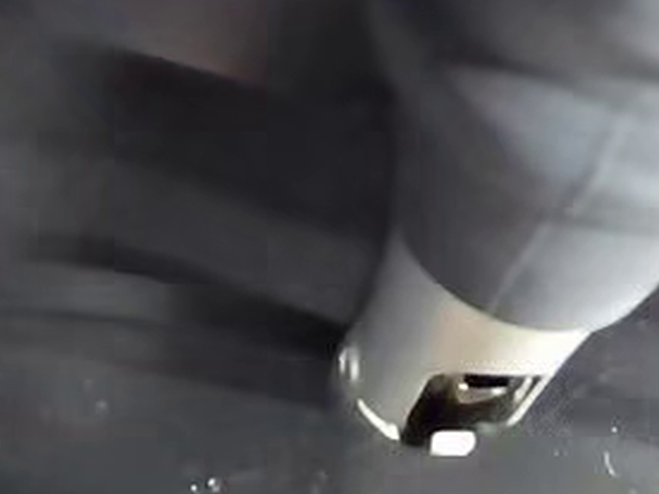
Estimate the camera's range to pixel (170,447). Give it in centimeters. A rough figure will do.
15
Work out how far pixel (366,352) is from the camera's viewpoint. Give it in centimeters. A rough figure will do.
12
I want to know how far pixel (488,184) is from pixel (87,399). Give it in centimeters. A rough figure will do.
10
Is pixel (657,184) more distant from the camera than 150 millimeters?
no
